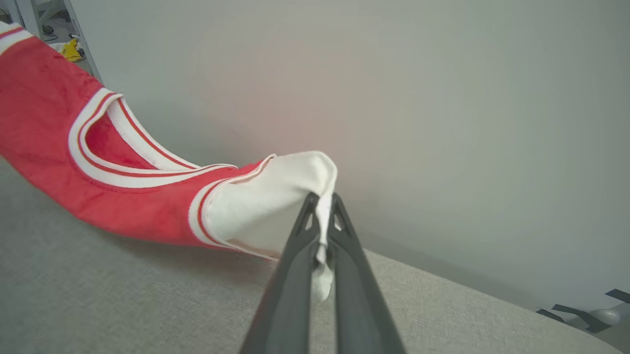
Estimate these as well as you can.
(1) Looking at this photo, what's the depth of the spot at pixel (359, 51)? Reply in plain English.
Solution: The camera sees the spot at pixel (359, 51) at a depth of 30.2 centimetres.
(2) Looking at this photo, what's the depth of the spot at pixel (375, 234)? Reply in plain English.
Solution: The camera sees the spot at pixel (375, 234) at a depth of 44.4 centimetres.
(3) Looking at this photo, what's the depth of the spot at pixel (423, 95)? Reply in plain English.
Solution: The camera sees the spot at pixel (423, 95) at a depth of 30.7 centimetres.
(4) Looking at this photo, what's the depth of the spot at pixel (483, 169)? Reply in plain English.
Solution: The camera sees the spot at pixel (483, 169) at a depth of 33.2 centimetres.
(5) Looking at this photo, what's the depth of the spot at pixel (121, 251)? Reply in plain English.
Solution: The camera sees the spot at pixel (121, 251) at a depth of 22.1 centimetres.
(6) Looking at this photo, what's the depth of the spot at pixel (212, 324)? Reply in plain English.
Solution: The camera sees the spot at pixel (212, 324) at a depth of 19.0 centimetres.
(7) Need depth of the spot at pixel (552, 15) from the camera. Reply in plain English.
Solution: The depth of the spot at pixel (552, 15) is 21.6 centimetres.
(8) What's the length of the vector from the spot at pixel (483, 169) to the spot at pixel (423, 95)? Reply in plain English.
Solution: Measured point to point, the spot at pixel (483, 169) and the spot at pixel (423, 95) are 13.7 centimetres apart.
